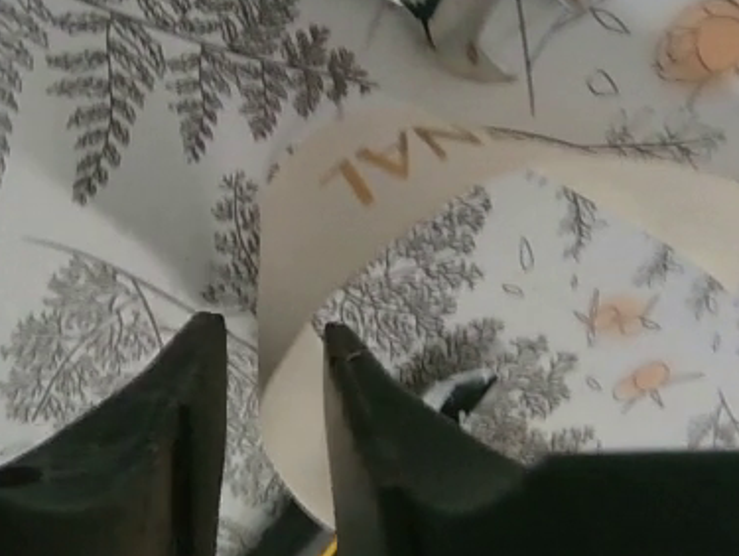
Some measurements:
the surface at (x=140, y=93)/the surface at (x=519, y=300) farther from lens: The surface at (x=519, y=300).
the surface at (x=184, y=257) depth: 14.4 cm.
estimated 3D distance, the surface at (x=552, y=95) to the surface at (x=184, y=257): 7.4 cm.
